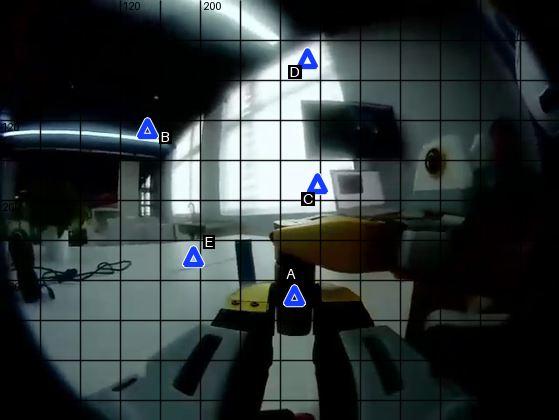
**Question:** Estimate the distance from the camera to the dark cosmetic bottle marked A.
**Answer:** About 0.098 meters.

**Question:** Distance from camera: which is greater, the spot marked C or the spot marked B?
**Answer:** The spot marked B.

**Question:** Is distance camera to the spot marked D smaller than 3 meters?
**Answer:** Yes.

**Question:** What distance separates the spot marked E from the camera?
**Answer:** About 0.669 meters.

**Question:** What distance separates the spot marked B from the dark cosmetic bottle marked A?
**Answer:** About 4.046 meters.

